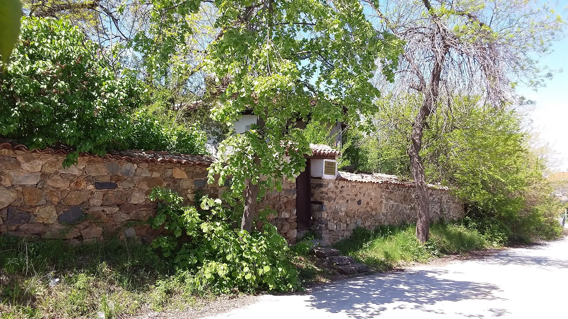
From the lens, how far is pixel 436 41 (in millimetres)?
9773

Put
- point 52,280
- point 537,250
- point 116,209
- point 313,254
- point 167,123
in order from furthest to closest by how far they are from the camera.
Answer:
point 537,250 → point 167,123 → point 313,254 → point 116,209 → point 52,280

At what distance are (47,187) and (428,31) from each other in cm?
926

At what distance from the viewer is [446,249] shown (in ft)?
37.3

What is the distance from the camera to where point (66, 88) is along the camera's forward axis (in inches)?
204

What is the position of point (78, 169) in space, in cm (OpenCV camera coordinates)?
(-305, 14, 580)

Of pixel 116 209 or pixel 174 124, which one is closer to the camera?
pixel 116 209

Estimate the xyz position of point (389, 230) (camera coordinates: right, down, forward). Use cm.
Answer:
(312, 211, 1148)

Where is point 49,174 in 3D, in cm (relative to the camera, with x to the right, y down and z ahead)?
(-335, 22, 557)

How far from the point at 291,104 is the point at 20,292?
170 inches

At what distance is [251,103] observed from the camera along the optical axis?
5.91 m

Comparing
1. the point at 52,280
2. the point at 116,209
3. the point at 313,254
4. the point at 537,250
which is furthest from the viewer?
the point at 537,250

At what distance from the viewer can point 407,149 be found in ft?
39.3

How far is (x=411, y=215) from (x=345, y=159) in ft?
9.70

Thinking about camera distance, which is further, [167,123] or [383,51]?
[167,123]

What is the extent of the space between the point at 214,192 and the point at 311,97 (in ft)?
8.52

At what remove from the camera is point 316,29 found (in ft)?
21.4

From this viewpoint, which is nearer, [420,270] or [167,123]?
[420,270]

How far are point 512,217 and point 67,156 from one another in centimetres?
1546

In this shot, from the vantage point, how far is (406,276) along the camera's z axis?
8.15 m

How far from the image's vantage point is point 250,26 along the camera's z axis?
6672 millimetres

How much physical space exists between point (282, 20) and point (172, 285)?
477 cm

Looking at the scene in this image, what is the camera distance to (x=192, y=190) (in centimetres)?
707
